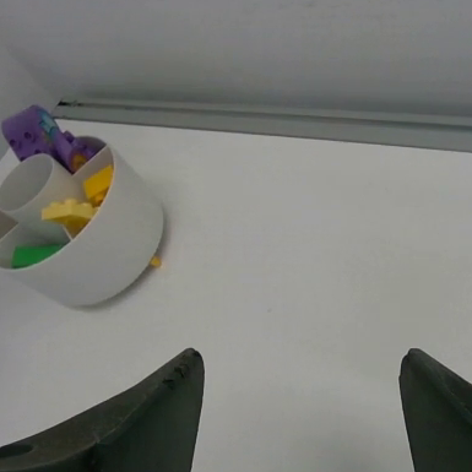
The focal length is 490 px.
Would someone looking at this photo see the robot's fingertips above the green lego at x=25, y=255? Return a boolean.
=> false
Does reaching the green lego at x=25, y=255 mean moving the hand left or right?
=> left
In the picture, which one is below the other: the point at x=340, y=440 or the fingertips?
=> the point at x=340, y=440
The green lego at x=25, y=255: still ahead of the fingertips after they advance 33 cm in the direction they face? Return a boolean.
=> false
